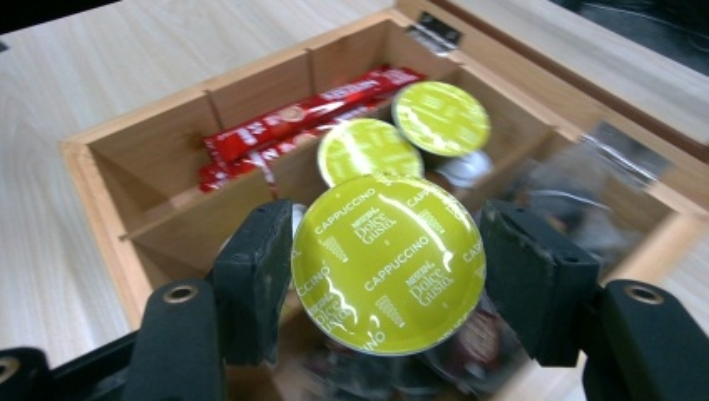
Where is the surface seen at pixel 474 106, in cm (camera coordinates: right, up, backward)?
(7.0, 5.5, -20.8)

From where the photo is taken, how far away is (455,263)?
8.7cm

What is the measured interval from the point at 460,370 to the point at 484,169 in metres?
0.13

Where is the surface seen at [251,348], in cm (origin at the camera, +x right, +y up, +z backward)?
(-2.0, -3.0, -7.3)

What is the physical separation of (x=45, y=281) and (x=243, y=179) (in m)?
0.16

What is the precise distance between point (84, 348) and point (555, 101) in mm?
297

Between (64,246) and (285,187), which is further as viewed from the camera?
(64,246)

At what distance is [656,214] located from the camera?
17.3cm

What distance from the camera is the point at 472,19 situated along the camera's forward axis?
0.748 feet

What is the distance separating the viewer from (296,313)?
0.409ft

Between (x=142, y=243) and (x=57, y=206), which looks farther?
(x=57, y=206)

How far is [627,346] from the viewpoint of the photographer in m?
0.05

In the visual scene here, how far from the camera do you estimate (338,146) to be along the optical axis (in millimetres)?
186

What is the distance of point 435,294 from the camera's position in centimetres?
8.5

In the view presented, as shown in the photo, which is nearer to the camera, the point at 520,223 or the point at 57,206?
the point at 520,223

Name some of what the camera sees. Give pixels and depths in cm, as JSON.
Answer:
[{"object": "green-topped coffee capsule", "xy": [390, 259], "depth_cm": 8.8}]

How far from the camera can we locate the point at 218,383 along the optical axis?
4.7 cm

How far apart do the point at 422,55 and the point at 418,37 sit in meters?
0.01
